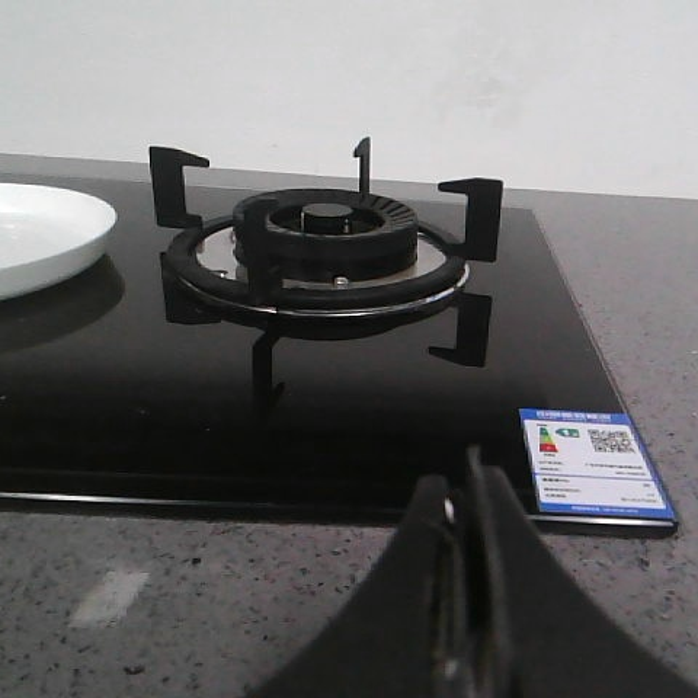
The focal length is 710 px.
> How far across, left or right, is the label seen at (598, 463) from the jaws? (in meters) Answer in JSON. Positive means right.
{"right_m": 0.051}
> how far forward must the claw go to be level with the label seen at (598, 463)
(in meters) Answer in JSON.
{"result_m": 0.132}
